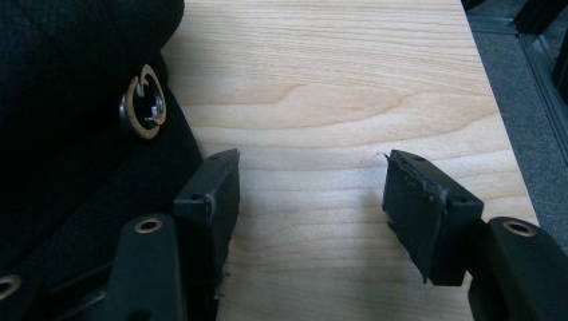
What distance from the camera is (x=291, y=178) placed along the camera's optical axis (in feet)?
0.379

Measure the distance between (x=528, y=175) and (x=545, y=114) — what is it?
25.1 centimetres

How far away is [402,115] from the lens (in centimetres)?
13.0

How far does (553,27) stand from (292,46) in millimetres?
1432

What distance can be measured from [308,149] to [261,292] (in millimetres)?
58

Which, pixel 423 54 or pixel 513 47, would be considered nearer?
pixel 423 54

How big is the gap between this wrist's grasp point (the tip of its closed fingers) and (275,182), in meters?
0.012

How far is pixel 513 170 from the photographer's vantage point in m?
0.116

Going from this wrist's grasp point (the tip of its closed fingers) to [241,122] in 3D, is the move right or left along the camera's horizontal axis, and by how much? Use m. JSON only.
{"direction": "left", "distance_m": 0.027}

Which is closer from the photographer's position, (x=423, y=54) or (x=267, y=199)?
(x=267, y=199)

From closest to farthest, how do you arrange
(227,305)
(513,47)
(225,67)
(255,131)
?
(227,305) → (255,131) → (225,67) → (513,47)

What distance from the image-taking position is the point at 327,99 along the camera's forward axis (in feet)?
0.444

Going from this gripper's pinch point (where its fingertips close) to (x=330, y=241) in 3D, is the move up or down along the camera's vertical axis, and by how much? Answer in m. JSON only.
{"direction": "down", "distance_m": 0.022}

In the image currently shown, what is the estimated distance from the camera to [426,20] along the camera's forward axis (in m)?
0.164

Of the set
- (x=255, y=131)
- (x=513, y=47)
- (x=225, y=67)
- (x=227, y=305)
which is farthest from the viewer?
(x=513, y=47)

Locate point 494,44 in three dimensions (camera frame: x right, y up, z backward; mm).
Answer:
(768, 420, -1049)

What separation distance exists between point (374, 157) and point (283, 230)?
4.8 cm

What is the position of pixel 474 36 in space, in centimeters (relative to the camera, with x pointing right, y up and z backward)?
(70.7, 45.7, -106.8)

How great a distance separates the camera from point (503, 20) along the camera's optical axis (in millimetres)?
1100

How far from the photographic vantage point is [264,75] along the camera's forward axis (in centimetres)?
14.4

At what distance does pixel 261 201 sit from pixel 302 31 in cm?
10.1

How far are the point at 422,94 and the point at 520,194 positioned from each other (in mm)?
57

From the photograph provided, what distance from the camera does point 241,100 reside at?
5.34 inches

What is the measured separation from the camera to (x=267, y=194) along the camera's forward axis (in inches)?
4.41

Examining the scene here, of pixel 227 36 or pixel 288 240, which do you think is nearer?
pixel 288 240

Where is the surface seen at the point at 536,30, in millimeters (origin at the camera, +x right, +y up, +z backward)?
(921, 475, -1055)

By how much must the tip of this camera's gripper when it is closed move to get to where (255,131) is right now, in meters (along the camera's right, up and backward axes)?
(-0.021, 0.019, -0.014)
